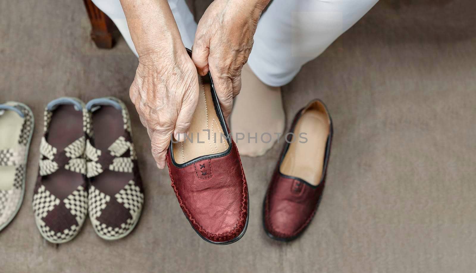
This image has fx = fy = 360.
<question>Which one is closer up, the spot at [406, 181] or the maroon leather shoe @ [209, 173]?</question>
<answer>The maroon leather shoe @ [209, 173]</answer>
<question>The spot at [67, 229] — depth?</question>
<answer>59.1 cm</answer>
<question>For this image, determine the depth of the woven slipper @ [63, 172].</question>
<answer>61.9 cm</answer>
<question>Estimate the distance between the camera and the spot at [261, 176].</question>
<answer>66.7 cm</answer>
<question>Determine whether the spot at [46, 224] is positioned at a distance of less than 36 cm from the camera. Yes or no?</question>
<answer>No</answer>
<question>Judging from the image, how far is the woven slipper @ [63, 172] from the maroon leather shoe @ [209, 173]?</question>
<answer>31.9 cm</answer>
